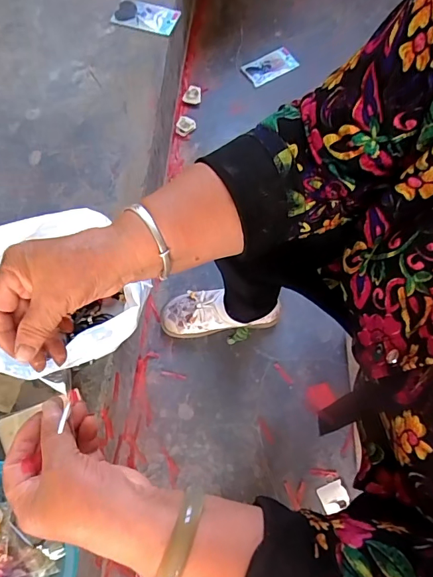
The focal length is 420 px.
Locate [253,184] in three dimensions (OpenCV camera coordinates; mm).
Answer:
(29, -83, 349)

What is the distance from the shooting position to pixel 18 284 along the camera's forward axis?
0.291 metres

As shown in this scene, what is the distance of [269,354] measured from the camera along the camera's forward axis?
85.5 centimetres

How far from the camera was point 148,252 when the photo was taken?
315 millimetres

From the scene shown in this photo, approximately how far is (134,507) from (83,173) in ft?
2.192

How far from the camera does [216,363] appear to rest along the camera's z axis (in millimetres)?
842

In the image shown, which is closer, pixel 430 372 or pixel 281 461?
pixel 430 372

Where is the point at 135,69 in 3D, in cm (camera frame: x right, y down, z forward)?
(-17.0, -44.7, 88.8)

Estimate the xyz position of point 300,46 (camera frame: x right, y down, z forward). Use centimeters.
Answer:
(21.9, -64.1, 119.5)

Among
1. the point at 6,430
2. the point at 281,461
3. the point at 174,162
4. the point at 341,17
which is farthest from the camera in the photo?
the point at 341,17

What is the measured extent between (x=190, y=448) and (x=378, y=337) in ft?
1.781

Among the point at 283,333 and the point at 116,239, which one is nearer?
the point at 116,239

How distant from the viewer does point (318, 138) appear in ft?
1.136

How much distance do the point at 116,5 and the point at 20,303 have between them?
902 millimetres

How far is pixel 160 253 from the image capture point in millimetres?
319

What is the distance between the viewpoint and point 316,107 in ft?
1.142

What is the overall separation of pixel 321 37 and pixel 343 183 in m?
1.037

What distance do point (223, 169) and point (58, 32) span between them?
80.8 cm

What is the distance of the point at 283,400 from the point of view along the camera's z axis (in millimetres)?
812

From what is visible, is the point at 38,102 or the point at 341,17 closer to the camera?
the point at 38,102

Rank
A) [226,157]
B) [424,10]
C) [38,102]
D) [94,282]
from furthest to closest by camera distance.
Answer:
[38,102] > [226,157] > [94,282] > [424,10]

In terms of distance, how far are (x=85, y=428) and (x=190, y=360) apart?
542mm

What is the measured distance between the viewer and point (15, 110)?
2.760 ft
